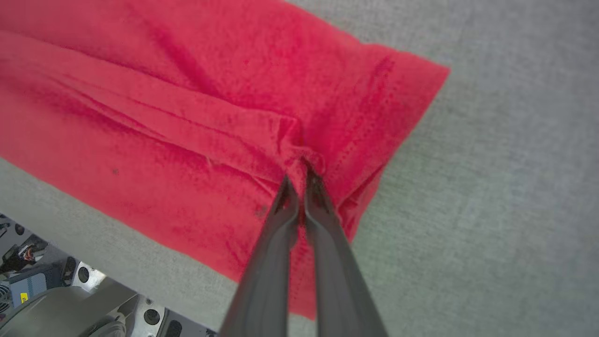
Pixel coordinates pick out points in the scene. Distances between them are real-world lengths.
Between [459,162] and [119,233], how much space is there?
0.185 metres

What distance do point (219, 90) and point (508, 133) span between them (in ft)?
0.438

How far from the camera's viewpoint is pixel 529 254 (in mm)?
99

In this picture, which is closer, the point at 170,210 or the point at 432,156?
the point at 432,156

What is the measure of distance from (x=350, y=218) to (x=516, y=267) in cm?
8.0

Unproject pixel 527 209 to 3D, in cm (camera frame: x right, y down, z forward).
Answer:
(10.2, 2.0, 9.7)

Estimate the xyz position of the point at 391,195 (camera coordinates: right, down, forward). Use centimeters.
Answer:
(4.3, 1.3, 10.4)

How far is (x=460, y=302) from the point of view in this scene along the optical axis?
106 mm

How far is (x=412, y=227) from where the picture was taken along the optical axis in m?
0.105

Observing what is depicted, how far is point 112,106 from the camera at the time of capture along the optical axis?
119mm

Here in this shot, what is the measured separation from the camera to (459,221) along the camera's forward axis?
102mm

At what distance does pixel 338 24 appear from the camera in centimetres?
10.0

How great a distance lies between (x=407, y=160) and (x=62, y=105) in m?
0.189

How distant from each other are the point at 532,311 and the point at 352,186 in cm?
10.7

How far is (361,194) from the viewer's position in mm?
104

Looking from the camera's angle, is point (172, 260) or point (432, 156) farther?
point (172, 260)

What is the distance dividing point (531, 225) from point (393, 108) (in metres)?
0.083

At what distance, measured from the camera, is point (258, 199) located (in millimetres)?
115

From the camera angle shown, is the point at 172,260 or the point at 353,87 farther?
the point at 172,260

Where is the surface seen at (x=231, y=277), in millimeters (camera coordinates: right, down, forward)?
(-36, 61, 124)

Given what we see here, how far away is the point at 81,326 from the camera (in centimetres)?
26.9
